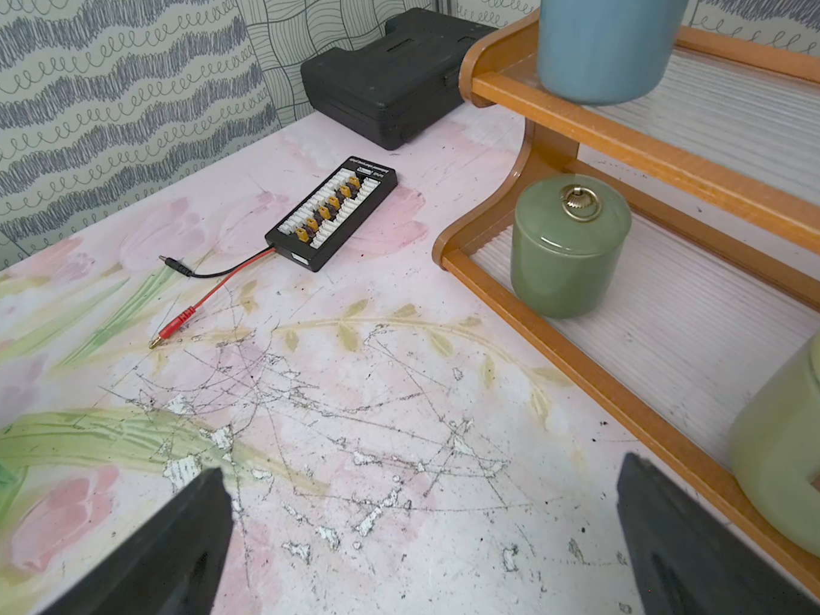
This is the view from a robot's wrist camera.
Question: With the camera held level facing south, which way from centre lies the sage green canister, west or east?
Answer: West.

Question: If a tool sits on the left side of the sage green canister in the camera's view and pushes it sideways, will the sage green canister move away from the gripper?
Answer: Yes.

